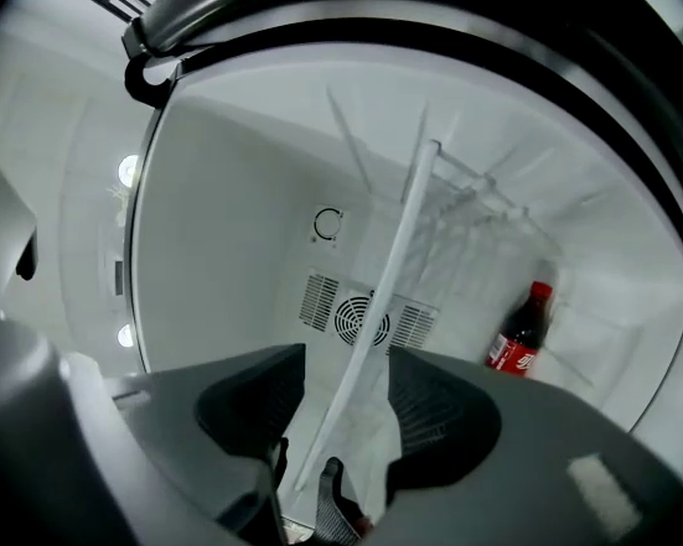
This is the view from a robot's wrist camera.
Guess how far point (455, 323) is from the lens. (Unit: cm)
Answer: Around 23.2 centimetres.
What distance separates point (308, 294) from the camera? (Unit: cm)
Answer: Roughly 28.0 centimetres.
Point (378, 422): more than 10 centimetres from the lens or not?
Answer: yes
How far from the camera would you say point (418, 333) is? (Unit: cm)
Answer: Approximately 24.8 centimetres.
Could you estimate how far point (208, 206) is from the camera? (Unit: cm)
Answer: It's about 12.3 centimetres away.
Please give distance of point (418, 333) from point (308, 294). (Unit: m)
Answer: The distance is about 0.172 metres.
